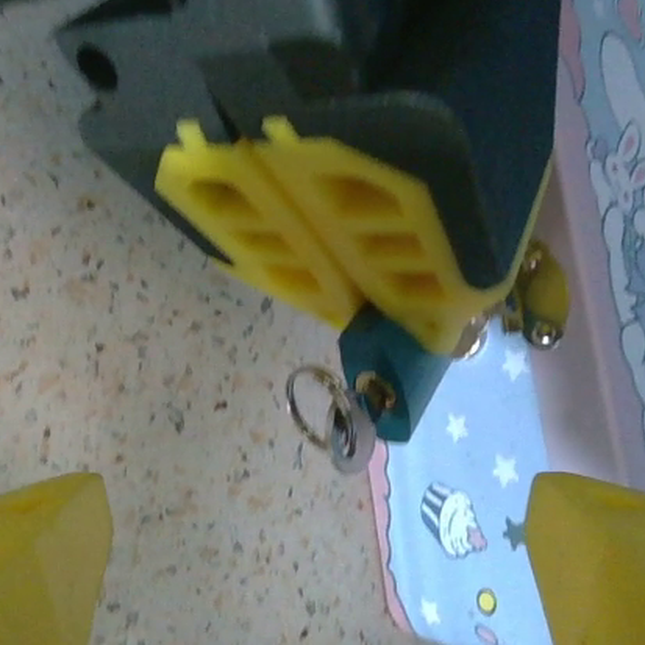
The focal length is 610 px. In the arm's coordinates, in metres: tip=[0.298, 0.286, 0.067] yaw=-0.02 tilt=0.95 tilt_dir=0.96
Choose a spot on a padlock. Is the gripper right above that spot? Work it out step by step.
Padlock: pixel (395, 383)
Going straight down, the gripper lands at: (162, 489)
Gap right in the image ≈ 0.014 m
Gap up in the image ≈ 0.018 m
Image right, in the arm's axes = (cos(yaw), sin(yaw)) = (cos(-0.02), sin(-0.02)) = (1.000, -0.020)
Image up, in the arm's axes = (-sin(yaw), cos(yaw)) = (0.020, 1.000)
Move = gap right × image right + gap up × image up = 0.014 × (1.000, -0.020) + 0.018 × (0.020, 1.000) = (0.014, 0.018) m
New position = tip + move = (0.298, 0.286) + (0.014, 0.018) = (0.312, 0.304) m
Distance to move = √(0.014² + 0.018²) = 0.023 m
Lined up (within 0.02 m)? 0.023 ≥ 0.02, so no
